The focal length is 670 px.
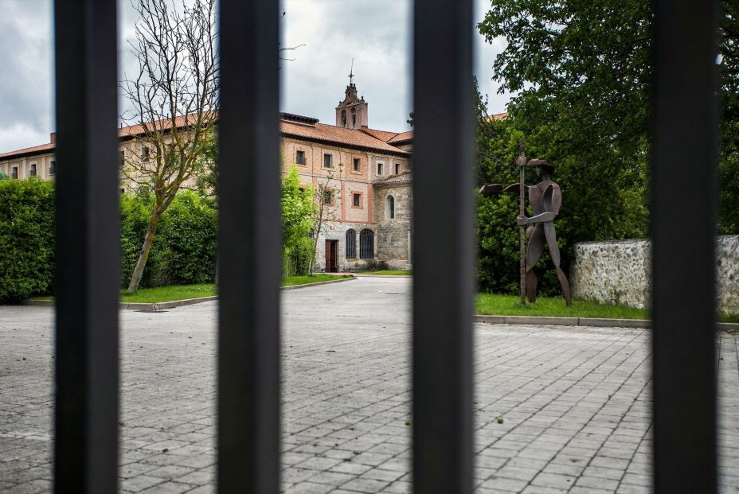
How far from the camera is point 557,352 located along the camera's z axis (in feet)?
28.5

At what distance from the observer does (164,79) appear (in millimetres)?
19688

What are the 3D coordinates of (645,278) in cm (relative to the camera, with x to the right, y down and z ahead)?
(602, 69, 1469)

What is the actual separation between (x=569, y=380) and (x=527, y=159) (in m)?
14.6

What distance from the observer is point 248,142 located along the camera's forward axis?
86 centimetres

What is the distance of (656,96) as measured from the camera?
71 cm

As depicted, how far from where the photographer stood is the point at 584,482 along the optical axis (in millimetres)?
3293

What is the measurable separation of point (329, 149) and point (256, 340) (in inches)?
2002

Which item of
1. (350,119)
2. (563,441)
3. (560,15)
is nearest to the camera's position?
(563,441)

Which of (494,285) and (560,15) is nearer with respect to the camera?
(560,15)

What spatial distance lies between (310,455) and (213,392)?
86.4 inches

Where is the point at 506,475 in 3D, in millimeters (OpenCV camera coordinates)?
(697, 1160, 3420)

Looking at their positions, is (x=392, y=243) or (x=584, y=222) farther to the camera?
(x=392, y=243)

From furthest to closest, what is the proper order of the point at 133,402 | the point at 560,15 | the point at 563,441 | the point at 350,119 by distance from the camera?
the point at 350,119 → the point at 560,15 → the point at 133,402 → the point at 563,441

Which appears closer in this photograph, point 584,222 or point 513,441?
point 513,441

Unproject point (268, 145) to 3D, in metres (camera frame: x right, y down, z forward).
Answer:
(-0.13, -0.13, 0.87)

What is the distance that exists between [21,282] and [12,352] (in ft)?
35.5

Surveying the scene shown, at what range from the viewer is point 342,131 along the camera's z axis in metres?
55.8

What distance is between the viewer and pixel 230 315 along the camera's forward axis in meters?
0.86

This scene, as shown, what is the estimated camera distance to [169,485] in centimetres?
318

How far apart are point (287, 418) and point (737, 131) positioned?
13536mm

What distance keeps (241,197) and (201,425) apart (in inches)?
153

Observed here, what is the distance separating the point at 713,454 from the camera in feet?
2.23
